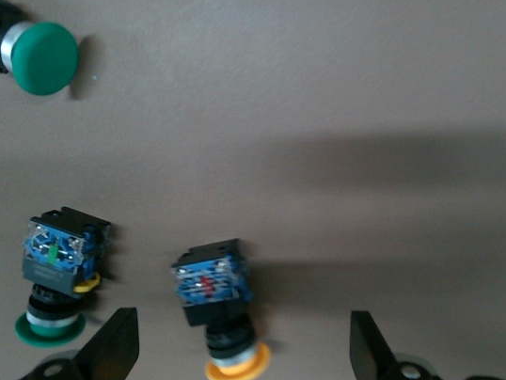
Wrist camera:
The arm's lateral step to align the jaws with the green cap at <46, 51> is 101 millimeters to the left.
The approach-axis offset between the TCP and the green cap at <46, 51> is 32 millimeters.
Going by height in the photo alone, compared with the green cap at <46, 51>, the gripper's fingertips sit lower.
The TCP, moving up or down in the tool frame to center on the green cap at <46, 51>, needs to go 125 millimeters up.
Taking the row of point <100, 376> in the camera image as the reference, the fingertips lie above it.
